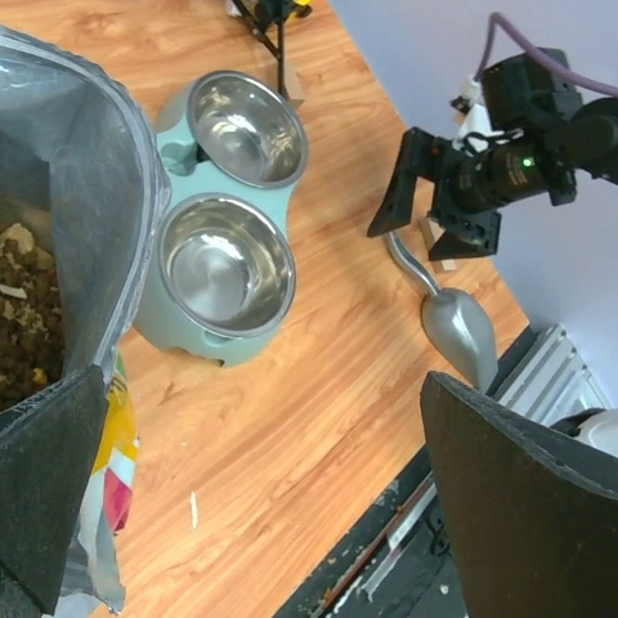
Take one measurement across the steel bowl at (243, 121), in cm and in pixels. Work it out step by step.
True span: about 13.2 cm
Opposite edges: (191, 93), (304, 167)
Span in the image = sqrt((304 - 191)^2 + (167 - 93)^2) = 135 px
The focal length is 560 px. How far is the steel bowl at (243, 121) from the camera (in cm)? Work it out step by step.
Distance from the camera = focal length * true span / span in the image = 560 * 13.2 / 135 = 54.8 cm
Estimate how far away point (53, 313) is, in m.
0.318
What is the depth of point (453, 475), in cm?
12.3
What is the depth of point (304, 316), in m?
0.576
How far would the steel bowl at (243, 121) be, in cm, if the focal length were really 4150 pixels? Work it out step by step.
Distance from the camera = focal length * true span / span in the image = 4150 * 13.2 / 135 = 405.8 cm
